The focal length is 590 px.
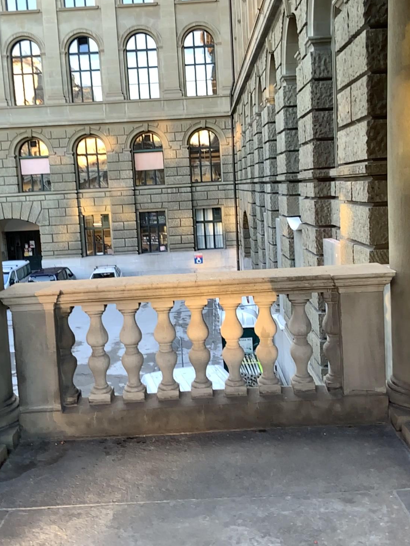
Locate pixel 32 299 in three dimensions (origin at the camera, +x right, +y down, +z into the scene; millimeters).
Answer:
(-1076, 167, 3700)

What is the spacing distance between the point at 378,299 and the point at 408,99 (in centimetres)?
124

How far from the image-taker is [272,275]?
384 cm

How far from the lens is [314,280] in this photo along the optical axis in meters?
3.82

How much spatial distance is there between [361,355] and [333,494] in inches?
42.4

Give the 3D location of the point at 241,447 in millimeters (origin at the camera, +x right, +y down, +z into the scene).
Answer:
(222, 1052, 3635)

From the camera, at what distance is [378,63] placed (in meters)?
3.74

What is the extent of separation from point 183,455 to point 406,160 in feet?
7.27

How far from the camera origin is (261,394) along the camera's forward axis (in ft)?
12.9

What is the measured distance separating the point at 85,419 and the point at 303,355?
4.84 ft

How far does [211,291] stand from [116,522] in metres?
1.45

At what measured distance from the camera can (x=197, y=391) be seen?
13.0ft

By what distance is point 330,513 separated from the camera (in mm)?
2863

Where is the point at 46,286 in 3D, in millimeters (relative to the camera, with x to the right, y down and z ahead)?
(-999, 81, 3735)

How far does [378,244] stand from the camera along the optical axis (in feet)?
12.6

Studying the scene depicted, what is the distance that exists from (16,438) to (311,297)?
2.10 metres

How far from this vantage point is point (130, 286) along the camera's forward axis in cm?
374

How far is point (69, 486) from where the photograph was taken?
128 inches
